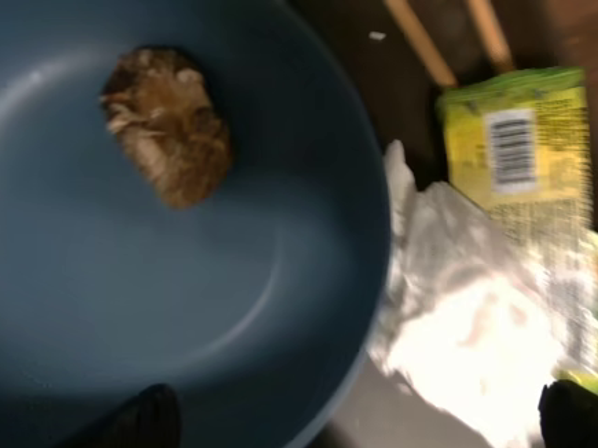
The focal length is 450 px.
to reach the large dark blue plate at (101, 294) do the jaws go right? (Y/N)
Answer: N
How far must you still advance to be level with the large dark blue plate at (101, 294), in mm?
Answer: Estimated 94 mm.
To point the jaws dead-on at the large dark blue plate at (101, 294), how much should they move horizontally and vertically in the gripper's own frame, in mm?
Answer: It's 113 mm to the left and 31 mm down.
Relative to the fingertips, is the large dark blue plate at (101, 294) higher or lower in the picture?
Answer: In the picture, the large dark blue plate at (101, 294) appears higher than the fingertips.
